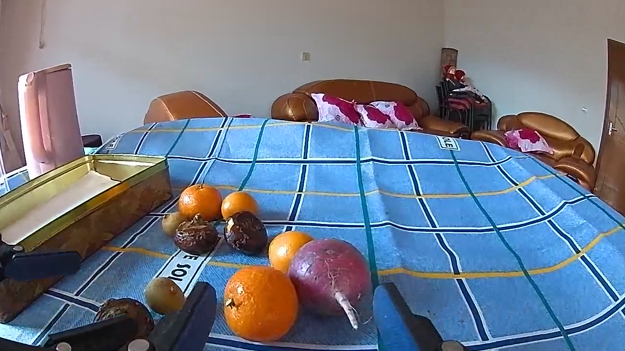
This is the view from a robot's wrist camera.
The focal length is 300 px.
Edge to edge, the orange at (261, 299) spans 4.1 cm.
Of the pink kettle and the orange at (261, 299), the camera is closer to the orange.
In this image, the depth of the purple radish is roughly 16.9 cm.
